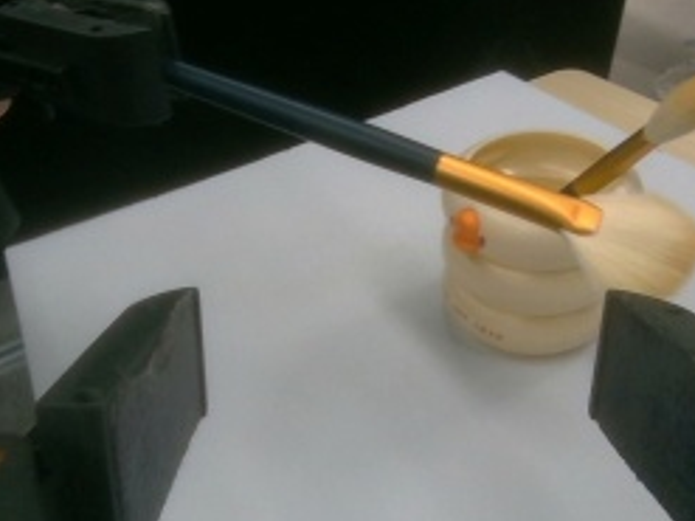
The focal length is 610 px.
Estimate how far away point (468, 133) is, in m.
0.541
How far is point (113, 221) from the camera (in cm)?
49.0
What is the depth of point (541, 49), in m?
1.469
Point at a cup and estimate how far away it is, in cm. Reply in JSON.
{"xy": [513, 297], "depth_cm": 31.8}
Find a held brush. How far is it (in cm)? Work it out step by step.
Location: (381, 150)
Opposite edges: (169, 72), (598, 225)
Span in pixels = √((598 − 169)² + (225 − 72)²) = 455 px
Actual span ≈ 10.3 cm
Distance = focal length × actual span / span in pixels = 610 × 10.3 / 455 = 13.8 cm
